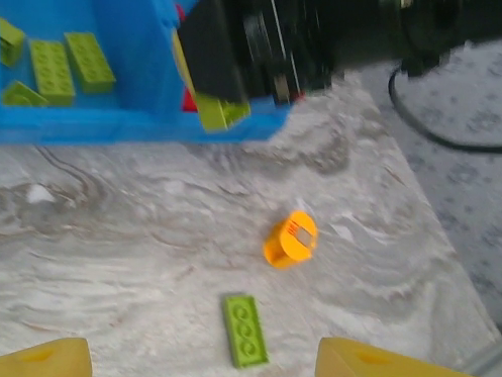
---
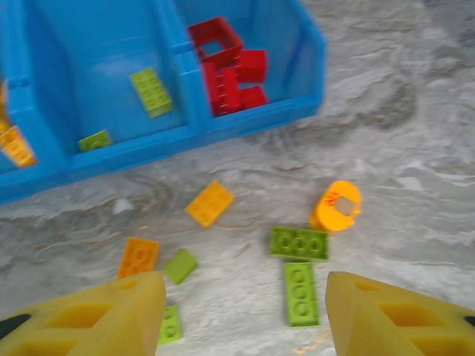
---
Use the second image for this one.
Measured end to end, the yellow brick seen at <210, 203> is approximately 48 mm.
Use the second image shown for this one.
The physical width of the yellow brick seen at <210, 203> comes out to 34 mm.
